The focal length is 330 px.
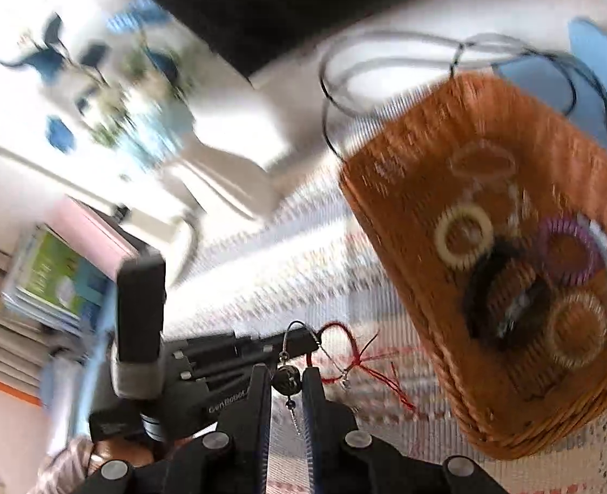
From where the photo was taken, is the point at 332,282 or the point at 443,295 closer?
the point at 443,295

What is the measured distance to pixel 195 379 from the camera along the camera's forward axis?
19.8 cm

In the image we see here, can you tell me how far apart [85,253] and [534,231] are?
3.015ft

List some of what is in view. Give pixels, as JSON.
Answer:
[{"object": "bead bracelet", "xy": [287, 378]}]

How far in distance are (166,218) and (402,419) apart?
63.4 cm

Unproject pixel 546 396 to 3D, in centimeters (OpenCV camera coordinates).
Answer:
(16.1, 8.9, 15.7)

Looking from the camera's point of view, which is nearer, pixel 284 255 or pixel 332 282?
pixel 332 282

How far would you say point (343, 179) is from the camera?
316 millimetres

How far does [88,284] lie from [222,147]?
60.2 cm

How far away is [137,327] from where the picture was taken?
0.552 feet

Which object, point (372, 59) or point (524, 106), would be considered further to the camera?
point (372, 59)

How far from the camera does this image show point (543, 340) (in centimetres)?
18.2

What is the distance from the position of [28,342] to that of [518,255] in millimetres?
1249

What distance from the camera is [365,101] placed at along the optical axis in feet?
1.45

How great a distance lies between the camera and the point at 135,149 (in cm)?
33.7

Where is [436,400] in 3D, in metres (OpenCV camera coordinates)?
(0.107, 0.116, 0.226)

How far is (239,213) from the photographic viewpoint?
0.44 metres

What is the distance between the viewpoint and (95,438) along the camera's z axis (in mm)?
152
